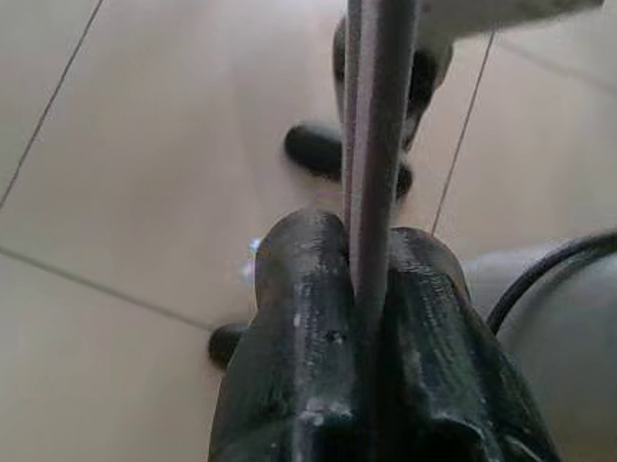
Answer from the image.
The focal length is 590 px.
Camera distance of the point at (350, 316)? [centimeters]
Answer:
6.7 centimeters.
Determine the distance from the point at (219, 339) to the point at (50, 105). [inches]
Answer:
14.5 inches.
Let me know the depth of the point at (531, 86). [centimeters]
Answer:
83.3 centimeters.
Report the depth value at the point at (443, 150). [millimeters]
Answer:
811 millimeters.
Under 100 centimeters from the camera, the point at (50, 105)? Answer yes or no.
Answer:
Yes.
